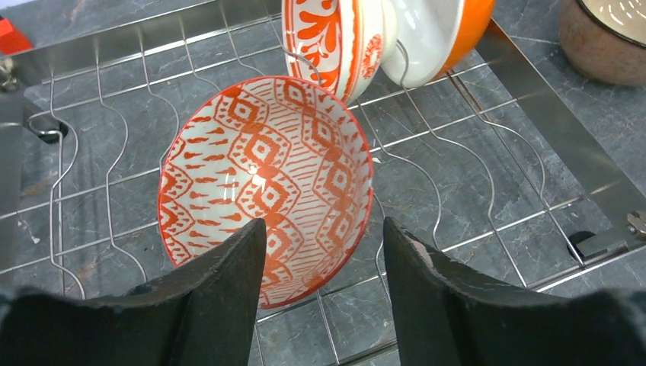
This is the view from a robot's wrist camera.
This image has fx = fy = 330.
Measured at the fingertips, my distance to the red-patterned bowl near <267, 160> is 6.0 cm.
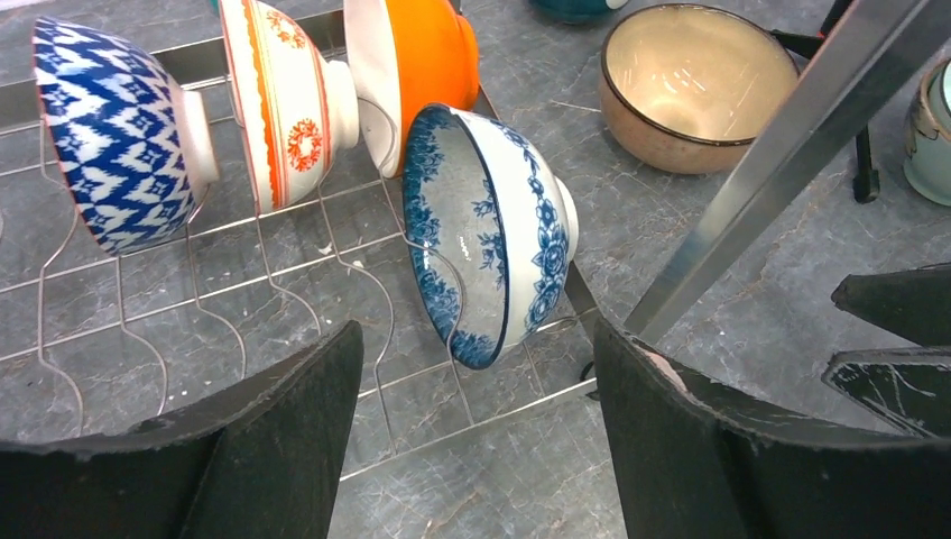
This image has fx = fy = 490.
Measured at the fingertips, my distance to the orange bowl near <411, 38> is 14.9 cm.
